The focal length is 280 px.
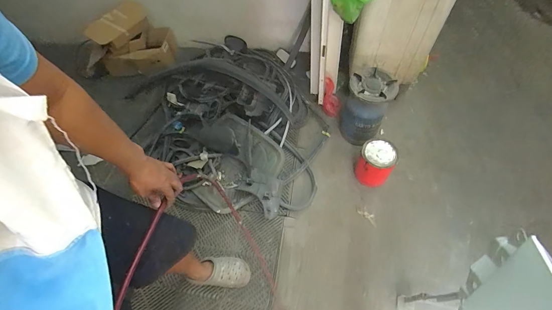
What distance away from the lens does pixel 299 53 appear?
1.797m

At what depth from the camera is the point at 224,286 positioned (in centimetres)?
117.9

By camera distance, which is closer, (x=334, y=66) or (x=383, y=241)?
(x=383, y=241)

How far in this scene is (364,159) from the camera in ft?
4.265

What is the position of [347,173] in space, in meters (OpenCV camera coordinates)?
(0.372, 0.098, 1.472)

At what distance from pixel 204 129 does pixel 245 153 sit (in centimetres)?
28.0

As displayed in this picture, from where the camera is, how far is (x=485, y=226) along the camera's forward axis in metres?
1.301

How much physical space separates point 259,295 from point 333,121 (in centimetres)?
96.3

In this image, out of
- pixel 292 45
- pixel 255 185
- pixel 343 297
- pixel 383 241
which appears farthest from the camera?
pixel 292 45

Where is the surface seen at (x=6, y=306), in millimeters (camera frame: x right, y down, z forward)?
(-189, 106, 198)

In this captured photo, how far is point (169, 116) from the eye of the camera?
1662 mm

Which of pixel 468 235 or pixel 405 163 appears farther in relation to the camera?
pixel 405 163

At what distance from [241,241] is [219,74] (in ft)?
3.106

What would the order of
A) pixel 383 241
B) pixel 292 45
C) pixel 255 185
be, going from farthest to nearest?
pixel 292 45, pixel 255 185, pixel 383 241

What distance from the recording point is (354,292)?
1128 mm

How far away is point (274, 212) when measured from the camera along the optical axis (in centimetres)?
129.3

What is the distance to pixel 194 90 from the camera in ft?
5.576

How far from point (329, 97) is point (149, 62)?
1.166 meters

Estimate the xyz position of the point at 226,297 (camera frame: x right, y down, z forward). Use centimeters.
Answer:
(-21.2, 60.6, 120.2)

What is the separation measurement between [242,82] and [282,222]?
80.8 cm

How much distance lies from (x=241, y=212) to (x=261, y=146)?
341 mm

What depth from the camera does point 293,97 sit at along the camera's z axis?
1.603 m

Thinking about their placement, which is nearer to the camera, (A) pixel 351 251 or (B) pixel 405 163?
(A) pixel 351 251
